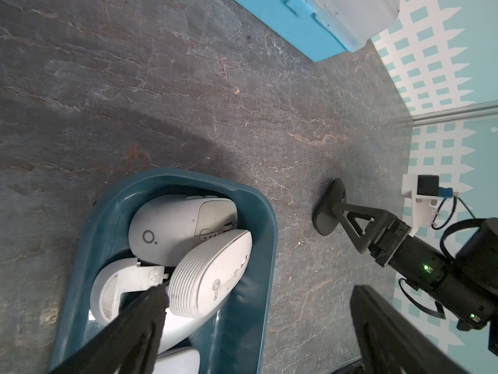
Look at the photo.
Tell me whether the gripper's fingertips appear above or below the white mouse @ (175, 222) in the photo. below
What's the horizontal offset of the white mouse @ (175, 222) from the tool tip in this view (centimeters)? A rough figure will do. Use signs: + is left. 7
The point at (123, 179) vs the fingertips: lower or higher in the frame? higher
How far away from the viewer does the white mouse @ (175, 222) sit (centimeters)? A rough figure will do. 18
